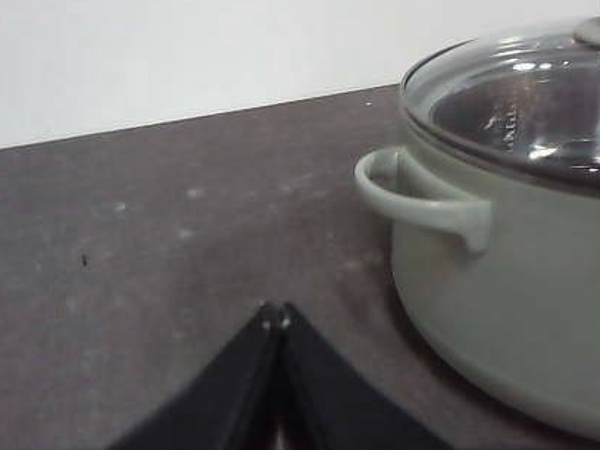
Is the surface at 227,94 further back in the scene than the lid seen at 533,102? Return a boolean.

True

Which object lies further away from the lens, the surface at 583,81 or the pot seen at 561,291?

The surface at 583,81.

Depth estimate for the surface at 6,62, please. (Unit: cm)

Approx. 68.6 centimetres.

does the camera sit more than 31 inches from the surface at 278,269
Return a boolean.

False

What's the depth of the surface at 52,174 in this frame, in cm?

Approx. 64.5 centimetres.

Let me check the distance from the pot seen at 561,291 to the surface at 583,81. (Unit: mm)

Approx. 211 millimetres.

